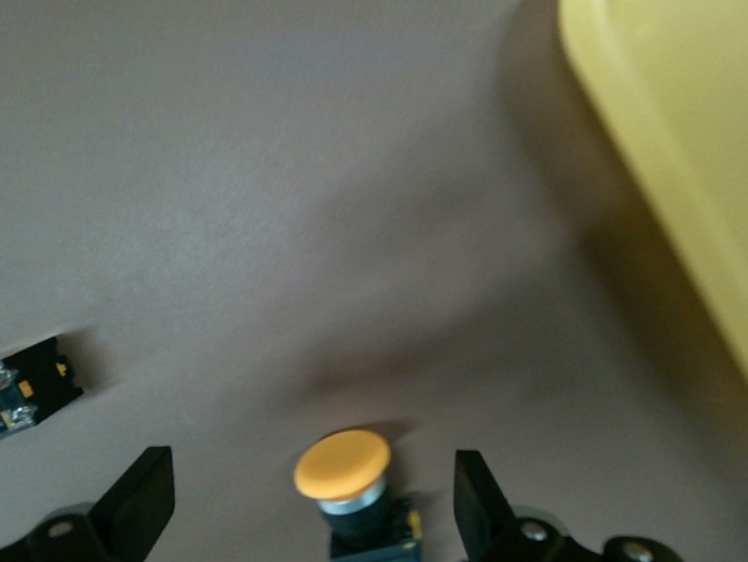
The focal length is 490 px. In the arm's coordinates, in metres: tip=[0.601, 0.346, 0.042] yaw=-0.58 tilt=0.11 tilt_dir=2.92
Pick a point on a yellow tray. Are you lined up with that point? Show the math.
Yellow tray: at (657, 53)
Spot straight below the gripper: (335, 409)
Offset right in the picture ~ 0.120 m
Offset up in the picture ~ 0.140 m
Picture right, in the arm's axes = (cos(yaw), sin(yaw)) = (cos(-0.58), sin(-0.58)) = (0.836, -0.548)
Picture up, in the arm's axes = (-sin(yaw), cos(yaw)) = (0.548, 0.836)
Move = offset right * picture right + offset up * picture up = 0.120 * (0.836, -0.548) + 0.140 * (0.548, 0.836) = (0.177, 0.051) m
Target = tip + move = (0.601, 0.346) + (0.177, 0.051) = (0.778, 0.397) m
Length of the move = sqrt(0.177**2 + 0.051**2) = 0.184 m
Lined up (within 0.02 m)? 0.184 >= 0.02, so no
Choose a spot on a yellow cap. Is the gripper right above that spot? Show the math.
Yellow cap: at (340, 467)
Spot straight below the gripper: (335, 409)
Offset right in the picture ~ 0.004 m
Offset up in the picture ~ -0.015 m
Picture right, in the arm's axes = (cos(yaw), sin(yaw)) = (cos(-0.58), sin(-0.58)) = (0.836, -0.548)
Picture up, in the arm's axes = (-sin(yaw), cos(yaw)) = (0.548, 0.836)
Move = offset right * picture right + offset up * picture up = 0.004 * (0.836, -0.548) + (-0.015) * (0.548, 0.836) = (-0.005, -0.015) m
Target = tip + move = (0.601, 0.346) + (-0.005, -0.015) = (0.596, 0.331) m
Length of the move = sqrt((-0.005)**2 + (-0.015)**2) = 0.016 m
Lined up (within 0.02 m)? 0.016 < 0.02, so yes
